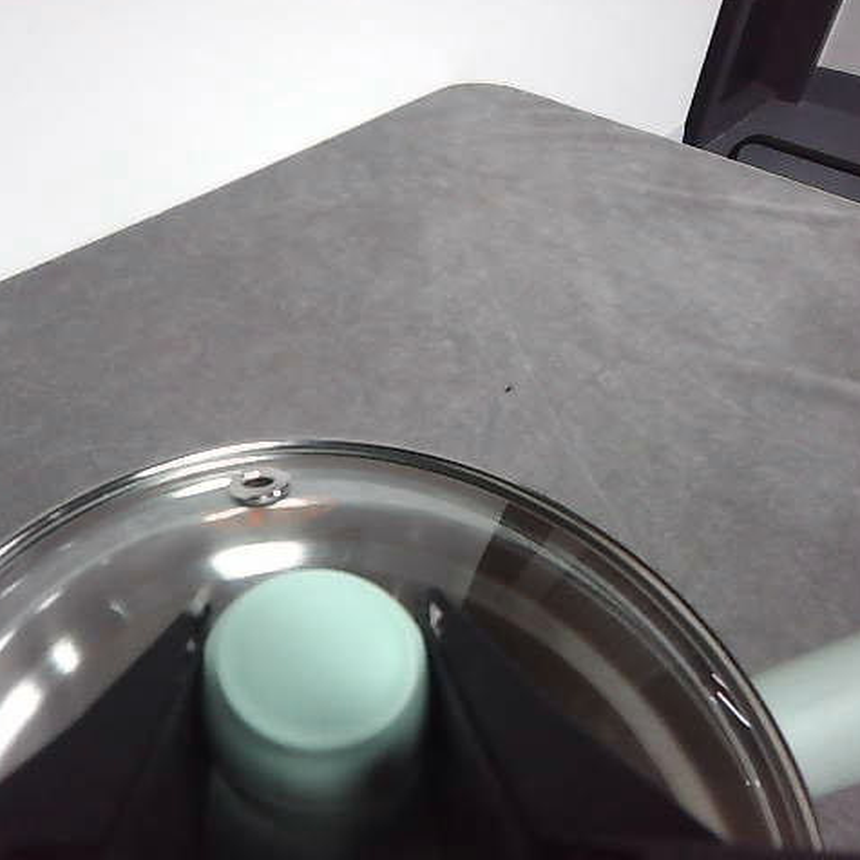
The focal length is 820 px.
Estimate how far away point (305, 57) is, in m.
0.615
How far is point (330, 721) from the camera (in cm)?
9.9
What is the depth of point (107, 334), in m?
0.478
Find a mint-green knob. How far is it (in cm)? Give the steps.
Location: (315, 659)
Opposite edges: (315, 571), (315, 808)
Size in pixels = 808 − 571 = 237 px
Physical size ≈ 3.0 cm
Distance = focal length × physical size ÷ size in pixels = 820 × 3.0 ÷ 237 = 10.4 cm
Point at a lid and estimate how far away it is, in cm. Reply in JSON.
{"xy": [35, 632], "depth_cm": 16.7}
